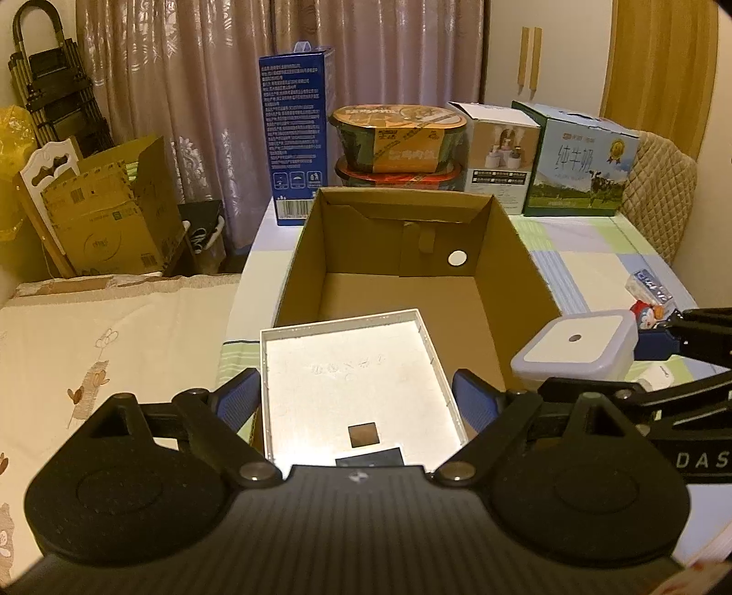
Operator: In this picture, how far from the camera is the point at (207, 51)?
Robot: 1.085m
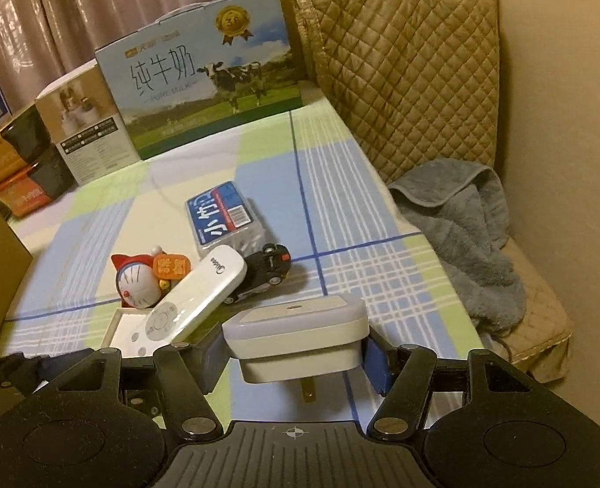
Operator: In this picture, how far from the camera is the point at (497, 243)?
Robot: 0.604m
